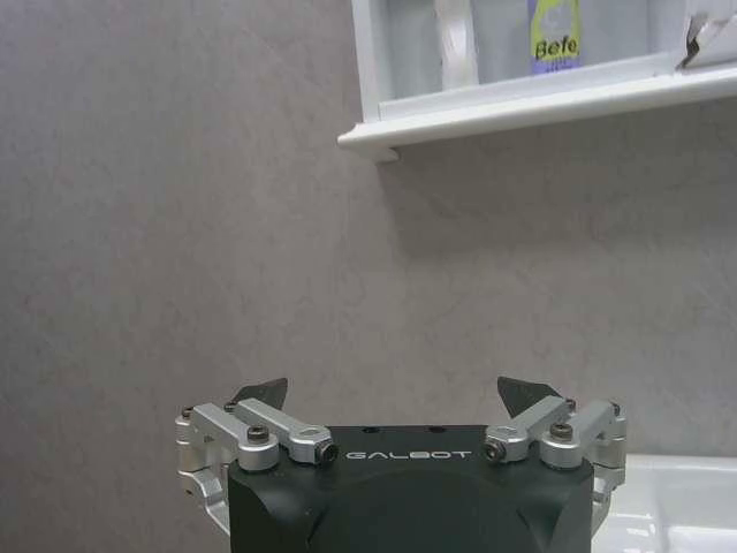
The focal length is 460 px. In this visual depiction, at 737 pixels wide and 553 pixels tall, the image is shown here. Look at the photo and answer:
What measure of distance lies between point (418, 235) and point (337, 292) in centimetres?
12.9

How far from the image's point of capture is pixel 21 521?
32.56 inches

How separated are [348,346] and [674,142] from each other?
0.432 metres

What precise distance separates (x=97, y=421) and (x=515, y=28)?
2.729 ft

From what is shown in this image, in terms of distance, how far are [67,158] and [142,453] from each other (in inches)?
18.76

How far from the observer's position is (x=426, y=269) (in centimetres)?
55.2

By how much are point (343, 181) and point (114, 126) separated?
1.199ft

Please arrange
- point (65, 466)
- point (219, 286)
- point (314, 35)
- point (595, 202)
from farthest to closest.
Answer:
1. point (65, 466)
2. point (219, 286)
3. point (314, 35)
4. point (595, 202)

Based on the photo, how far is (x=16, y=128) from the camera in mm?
707

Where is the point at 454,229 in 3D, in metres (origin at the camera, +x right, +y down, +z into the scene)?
(0.099, -0.062, 0.536)

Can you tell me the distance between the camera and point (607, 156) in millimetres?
479

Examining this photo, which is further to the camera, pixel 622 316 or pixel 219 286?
pixel 219 286

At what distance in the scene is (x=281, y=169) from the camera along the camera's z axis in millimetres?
593

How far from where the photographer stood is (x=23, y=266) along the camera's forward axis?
74.1 centimetres

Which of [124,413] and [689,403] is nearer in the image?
[689,403]

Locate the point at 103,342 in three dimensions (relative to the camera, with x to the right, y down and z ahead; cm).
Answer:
(-42.5, 9.6, 71.5)

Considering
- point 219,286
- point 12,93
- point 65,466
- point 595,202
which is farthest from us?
point 65,466

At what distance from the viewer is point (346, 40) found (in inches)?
21.77

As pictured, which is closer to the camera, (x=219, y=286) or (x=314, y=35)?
(x=314, y=35)

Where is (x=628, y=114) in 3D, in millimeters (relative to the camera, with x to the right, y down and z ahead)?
(269, -175, 468)

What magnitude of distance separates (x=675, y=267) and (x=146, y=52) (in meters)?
0.720

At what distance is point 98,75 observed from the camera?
65.2cm

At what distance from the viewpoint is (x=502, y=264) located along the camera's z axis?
0.525 meters
